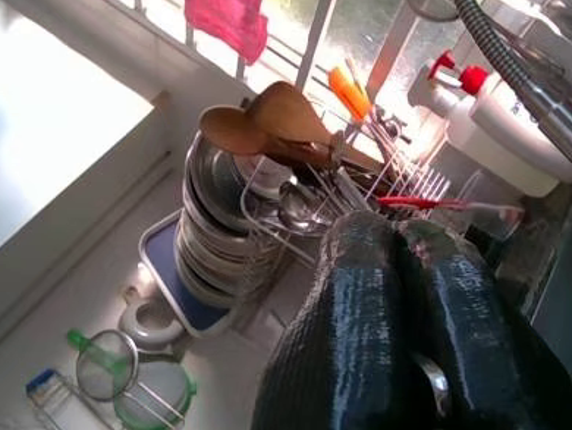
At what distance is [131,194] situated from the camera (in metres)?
1.234

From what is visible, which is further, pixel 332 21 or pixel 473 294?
pixel 332 21

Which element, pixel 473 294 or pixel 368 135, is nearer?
pixel 473 294

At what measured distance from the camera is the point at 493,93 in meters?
0.571

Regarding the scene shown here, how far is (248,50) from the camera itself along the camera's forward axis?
0.875m

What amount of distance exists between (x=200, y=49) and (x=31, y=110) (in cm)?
32.2

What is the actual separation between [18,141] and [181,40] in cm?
32.5

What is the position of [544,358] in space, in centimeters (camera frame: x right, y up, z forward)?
(2.8, -1.6, 6.2)

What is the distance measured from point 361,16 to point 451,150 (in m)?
0.237

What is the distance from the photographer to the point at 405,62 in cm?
69.9

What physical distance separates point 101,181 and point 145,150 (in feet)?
0.368

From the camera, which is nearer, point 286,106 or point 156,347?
point 286,106

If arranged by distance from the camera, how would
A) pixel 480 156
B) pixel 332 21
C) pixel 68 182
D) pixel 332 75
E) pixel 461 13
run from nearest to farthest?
pixel 461 13 < pixel 480 156 < pixel 332 75 < pixel 332 21 < pixel 68 182

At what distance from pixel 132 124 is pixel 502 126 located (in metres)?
0.700

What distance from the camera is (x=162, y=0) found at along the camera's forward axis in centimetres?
98.2

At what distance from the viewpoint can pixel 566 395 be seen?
0.059m

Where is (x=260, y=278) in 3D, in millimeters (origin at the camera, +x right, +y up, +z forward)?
(-44, -112, 1056)

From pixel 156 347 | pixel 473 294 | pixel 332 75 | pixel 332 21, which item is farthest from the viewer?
pixel 156 347

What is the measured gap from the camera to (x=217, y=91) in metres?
1.018

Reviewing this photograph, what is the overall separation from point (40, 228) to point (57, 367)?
0.292 metres

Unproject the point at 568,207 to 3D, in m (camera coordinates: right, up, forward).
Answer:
(0.280, 0.007, 0.552)

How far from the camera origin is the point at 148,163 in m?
1.218

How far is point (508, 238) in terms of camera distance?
2.262ft
